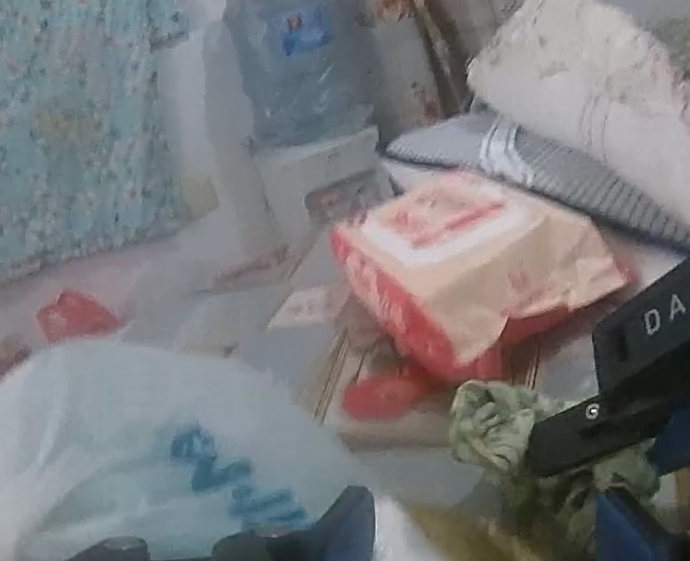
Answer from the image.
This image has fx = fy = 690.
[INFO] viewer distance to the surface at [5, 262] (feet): 5.5
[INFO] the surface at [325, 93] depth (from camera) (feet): 5.5
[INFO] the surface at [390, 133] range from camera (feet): 6.0
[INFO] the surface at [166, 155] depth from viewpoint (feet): 5.9
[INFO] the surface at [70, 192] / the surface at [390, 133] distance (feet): 2.8
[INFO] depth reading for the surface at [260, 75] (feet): 5.4
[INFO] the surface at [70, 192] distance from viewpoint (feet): 5.6
